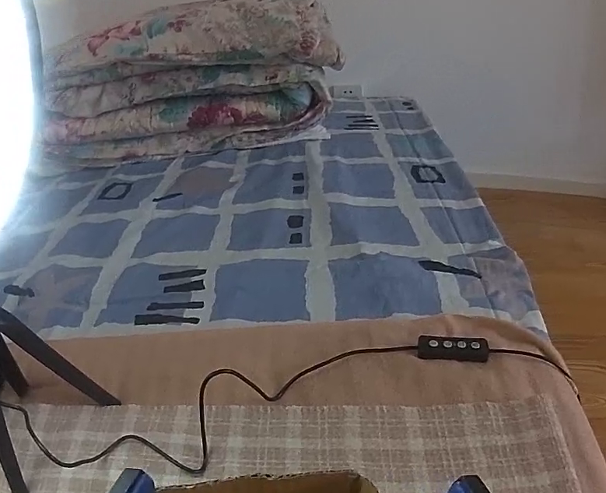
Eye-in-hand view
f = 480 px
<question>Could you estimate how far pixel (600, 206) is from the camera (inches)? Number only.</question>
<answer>57.7</answer>
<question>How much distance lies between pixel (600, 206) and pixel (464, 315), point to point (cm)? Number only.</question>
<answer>133.6</answer>
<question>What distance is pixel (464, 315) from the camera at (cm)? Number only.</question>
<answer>48.7</answer>
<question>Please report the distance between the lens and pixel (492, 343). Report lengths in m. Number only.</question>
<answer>0.445</answer>
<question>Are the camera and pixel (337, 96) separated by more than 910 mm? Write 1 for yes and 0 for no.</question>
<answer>1</answer>
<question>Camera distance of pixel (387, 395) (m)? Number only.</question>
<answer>0.398</answer>
